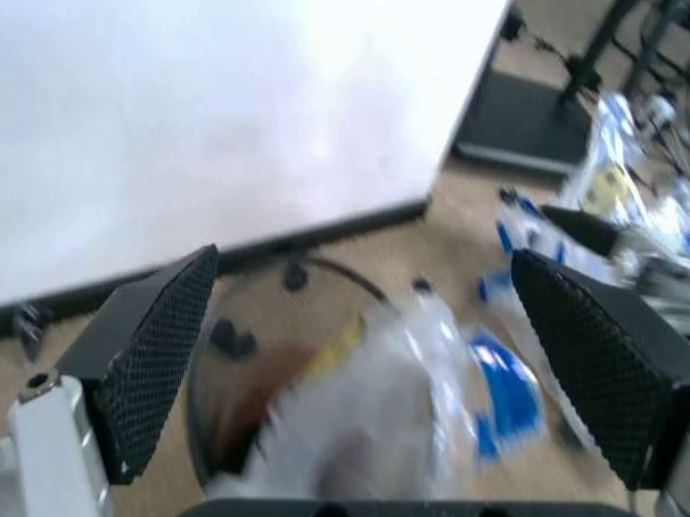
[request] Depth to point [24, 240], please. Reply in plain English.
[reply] It's roughly 0.465 m from the lens.
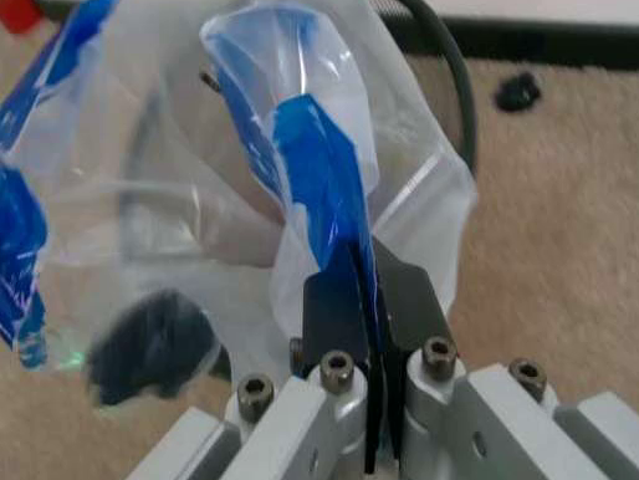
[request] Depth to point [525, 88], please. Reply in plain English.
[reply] It's roughly 0.533 m from the lens.
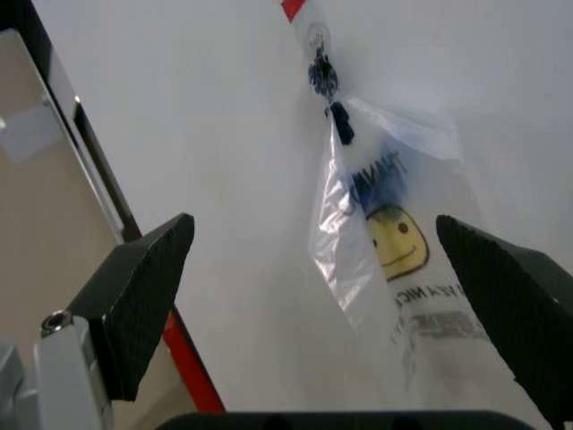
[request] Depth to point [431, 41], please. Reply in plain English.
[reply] It's roughly 0.326 m from the lens.
